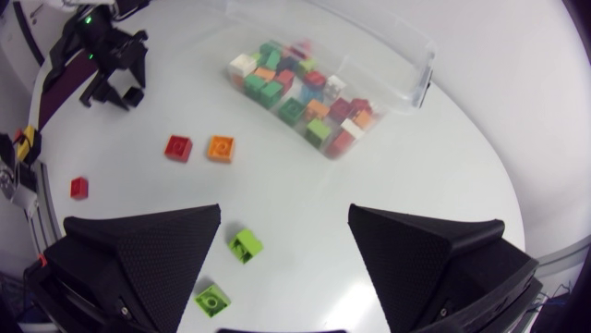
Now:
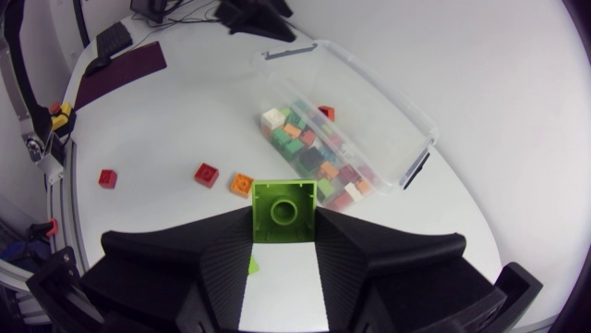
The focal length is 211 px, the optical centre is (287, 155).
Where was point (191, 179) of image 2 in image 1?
[162, 158]
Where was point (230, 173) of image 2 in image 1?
[205, 139]
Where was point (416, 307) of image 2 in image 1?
on the gripper
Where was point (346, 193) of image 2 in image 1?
[345, 132]
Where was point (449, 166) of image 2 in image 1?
[444, 92]
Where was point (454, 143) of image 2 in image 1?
[445, 68]
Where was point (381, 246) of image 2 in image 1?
on the gripper
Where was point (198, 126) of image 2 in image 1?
[160, 99]
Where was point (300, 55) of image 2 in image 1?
out of view
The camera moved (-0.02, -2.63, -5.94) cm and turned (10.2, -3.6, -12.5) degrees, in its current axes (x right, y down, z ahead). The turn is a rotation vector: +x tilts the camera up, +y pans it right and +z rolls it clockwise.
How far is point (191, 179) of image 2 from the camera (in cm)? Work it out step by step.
In image 1: (162, 158)
Lens distortion: too large to triangulate
Depth ≈ 34.7 cm
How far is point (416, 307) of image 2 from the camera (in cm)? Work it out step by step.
In image 1: it moves with the camera, so can't triangulate
Depth ≈ 2.9 cm
